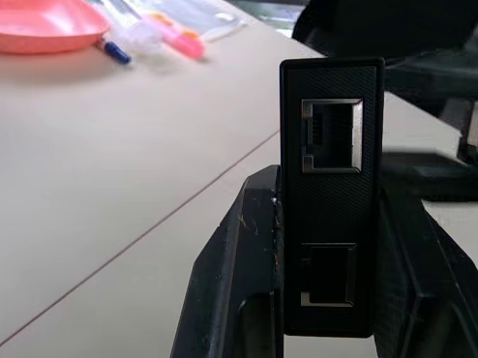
* **distance from camera to the small black box:** 7.9 cm
* **width of the small black box:** 2.0 cm
* **approx. length of the small black box:** 6.0 cm
